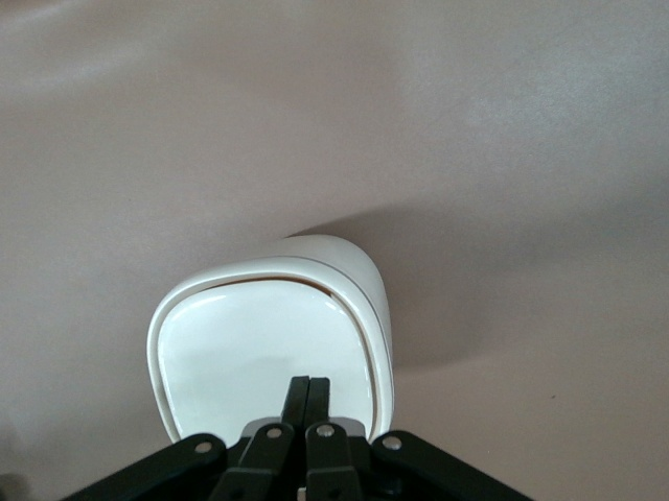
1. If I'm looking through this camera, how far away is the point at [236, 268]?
19.9cm.
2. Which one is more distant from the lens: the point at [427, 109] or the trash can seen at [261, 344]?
The point at [427, 109].
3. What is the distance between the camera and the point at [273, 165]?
32.5cm.
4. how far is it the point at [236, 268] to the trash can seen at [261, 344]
4.1cm.
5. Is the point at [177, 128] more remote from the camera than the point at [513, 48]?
Yep.
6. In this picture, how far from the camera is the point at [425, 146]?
30.6cm.
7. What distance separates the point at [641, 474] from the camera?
32.8cm.
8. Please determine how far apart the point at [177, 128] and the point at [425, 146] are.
20.3cm.
